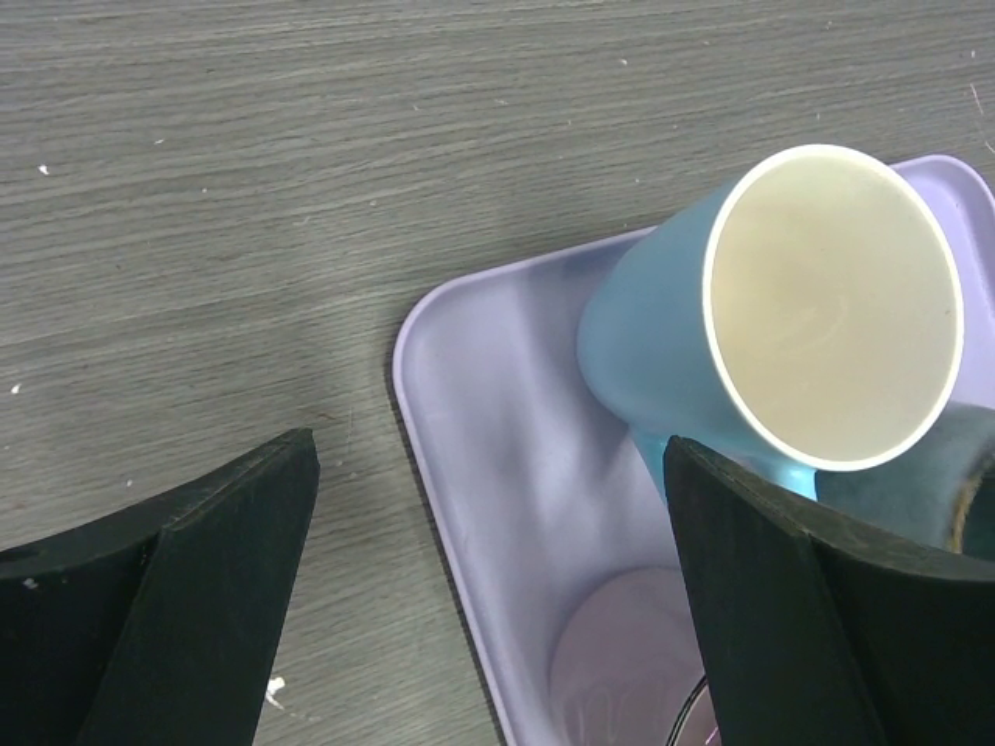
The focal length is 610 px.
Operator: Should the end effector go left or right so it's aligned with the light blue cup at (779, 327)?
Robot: With respect to the fingers, the light blue cup at (779, 327) is located on the right.
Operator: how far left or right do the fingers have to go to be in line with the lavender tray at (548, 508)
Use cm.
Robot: With respect to the gripper tips, the lateral displacement of the lavender tray at (548, 508) is 2.2 centimeters right.
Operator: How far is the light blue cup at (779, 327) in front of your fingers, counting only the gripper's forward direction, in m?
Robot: Along where the gripper points, the separation between its tips and the light blue cup at (779, 327) is 0.067 meters.
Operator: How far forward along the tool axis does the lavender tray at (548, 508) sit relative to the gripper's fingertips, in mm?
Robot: The forward distance from the fingertips along the tool axis to the lavender tray at (548, 508) is 28 millimeters.
